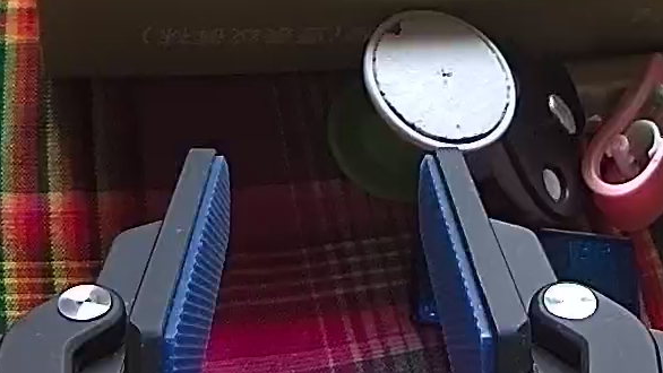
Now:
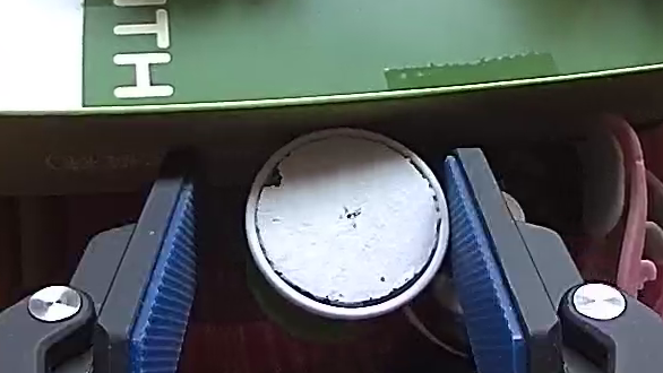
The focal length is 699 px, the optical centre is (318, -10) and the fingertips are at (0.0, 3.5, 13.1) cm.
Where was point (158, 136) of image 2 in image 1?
[253, 13]
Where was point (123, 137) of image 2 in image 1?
[218, 13]
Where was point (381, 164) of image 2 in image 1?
[465, 42]
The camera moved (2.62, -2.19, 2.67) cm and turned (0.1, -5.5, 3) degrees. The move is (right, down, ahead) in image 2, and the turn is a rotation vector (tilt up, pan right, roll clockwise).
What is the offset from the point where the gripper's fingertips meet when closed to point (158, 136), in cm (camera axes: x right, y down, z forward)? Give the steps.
In image 1: (253, 13)
Lens distortion: small
With the camera's turn undone = (253, 13) rotated by (-0.1, 5.5, -3) degrees = (322, 16)
Parallax in x = 322 - 158 = 164 px
Pixels from centre = 322 - 318 = 4 px
Depth = (focal length * move right - pixels from centre * move ahead) / parallax = (699 * 2.62 - 4 * 2.67) / 164 = (1831.38 - 10.68) / 164 = 1820.7 / 164 = 11.1 cm
Right of the camera = (x - centre x) * depth / focal length = (158 - 318) * 11.1 / 699 = -2.5 cm
Down from the camera = (y - centre y) * depth / focal length = (136 - (-10)) * 11.1 / 699 = 2.3 cm
Offset = (right, down, depth) - fingertips = (-2.5, 2.3, 11.1) - (0.0, 3.5, 13.1) = (-2.5, -1.2, -2.0) cm
If I closed now, would that point be between the fingertips? maybe
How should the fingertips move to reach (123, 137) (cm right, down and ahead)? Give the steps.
In image 1: (218, 13)
Lens distortion: small
With the camera's turn undone = (218, 13) rotated by (-0.1, 5.5, -3) degrees = (287, 17)
Parallax in x = 287 - 123 = 164 px
Pixels from centre = 287 - 318 = -31 px
Depth = (focal length * move right - pixels from centre * move ahead) / parallax = (699 * 2.62 - (-31) * 2.67) / 164 = (1831.38 - (-82.77)) / 164 = 1914.15 / 164 = 11.7 cm
Right of the camera ≈ -3.4 cm
Down from the camera ≈ 2.6 cm
Offset = (right, down, depth) - fingertips = (-3.4, 2.6, 11.7) - (0.0, 3.5, 13.1) = (-3.4, -0.9, -1.4) cm
If I closed now, would that point be between the fingertips? maybe
